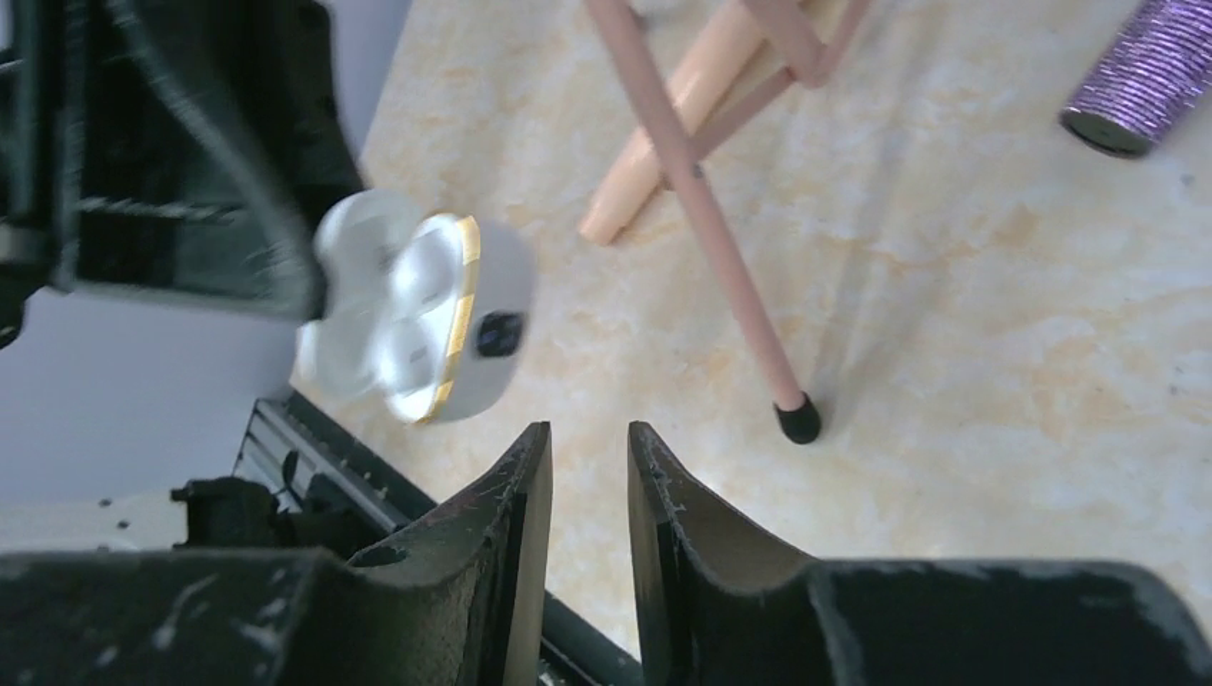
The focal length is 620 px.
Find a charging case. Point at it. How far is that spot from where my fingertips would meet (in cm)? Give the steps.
Where the fingertips would meet: at (589, 432), depth ≈ 14.9 cm
Charging case: at (418, 335), depth ≈ 14.6 cm
Ahead = object depth - fingertip depth = 14.6 - 14.9 = -0.3 cm
Right of the fingertips ≈ -4.1 cm
Down from the fingertips ≈ -2.3 cm
Total distance = √(ahead² + right² + down²) = √((-0.3)² + (-4.1)² + (-2.3)²) = 4.7 cm
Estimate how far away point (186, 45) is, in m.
0.16
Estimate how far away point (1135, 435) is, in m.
0.24
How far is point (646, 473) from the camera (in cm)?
10.7
